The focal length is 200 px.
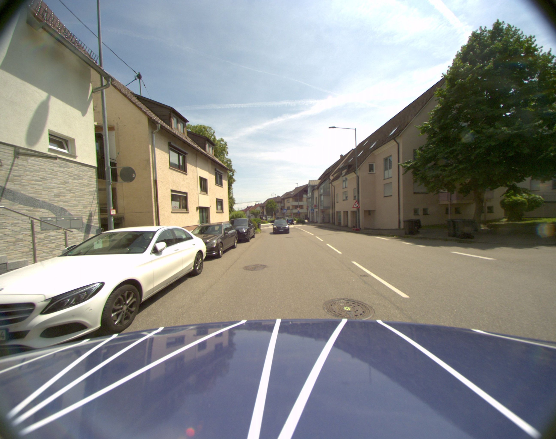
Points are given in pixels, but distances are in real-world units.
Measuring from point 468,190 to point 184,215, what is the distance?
63.5 ft

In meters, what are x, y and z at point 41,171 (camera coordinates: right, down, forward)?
(-6.63, -1.41, 5.44)

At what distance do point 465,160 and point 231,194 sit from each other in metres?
28.6

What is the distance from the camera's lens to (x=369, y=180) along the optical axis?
22377mm

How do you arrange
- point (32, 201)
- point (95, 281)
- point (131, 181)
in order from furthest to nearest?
point (131, 181)
point (32, 201)
point (95, 281)

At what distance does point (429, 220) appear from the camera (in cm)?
1811

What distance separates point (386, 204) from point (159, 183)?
66.7 feet

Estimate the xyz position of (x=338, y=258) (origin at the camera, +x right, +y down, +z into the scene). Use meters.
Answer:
(2.41, 1.48, 7.90)

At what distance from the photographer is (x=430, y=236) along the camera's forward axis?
12867mm

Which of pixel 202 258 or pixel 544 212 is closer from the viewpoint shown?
pixel 202 258

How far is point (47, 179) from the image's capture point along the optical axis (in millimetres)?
5601

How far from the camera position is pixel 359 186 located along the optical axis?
74.3 feet

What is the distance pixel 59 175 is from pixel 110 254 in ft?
12.6

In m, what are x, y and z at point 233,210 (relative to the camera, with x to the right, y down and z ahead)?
(-8.04, -2.04, 34.67)

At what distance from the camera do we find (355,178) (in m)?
23.8

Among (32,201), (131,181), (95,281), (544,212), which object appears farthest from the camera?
(544,212)

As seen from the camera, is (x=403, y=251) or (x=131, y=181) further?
(x=403, y=251)

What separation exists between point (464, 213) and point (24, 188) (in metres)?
27.3

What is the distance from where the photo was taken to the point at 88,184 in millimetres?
6797

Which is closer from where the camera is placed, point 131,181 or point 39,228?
point 39,228

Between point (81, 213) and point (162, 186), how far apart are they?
5.04 meters

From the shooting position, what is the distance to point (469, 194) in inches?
516

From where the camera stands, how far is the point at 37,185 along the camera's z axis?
5.36 m
